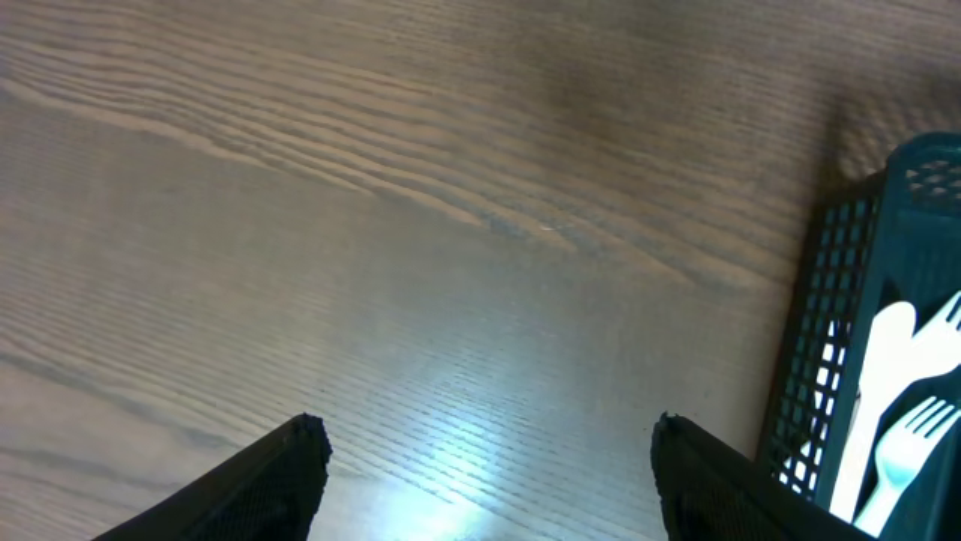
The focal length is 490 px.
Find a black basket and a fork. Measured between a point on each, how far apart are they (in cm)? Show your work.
Black basket: at (882, 247), depth: about 21.2 cm
Fork: at (909, 442), depth: about 27.7 cm
Difference across the image: about 12.9 cm
Depth difference = 27.7 - 21.2 = 6.5 cm
Distance = sqrt(difference across the image^2 + depth difference^2) = sqrt(12.9^2 + 6.5^2) = 14.4 cm
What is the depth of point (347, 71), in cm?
32.6
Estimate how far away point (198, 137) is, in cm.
33.9
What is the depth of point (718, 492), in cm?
7.3
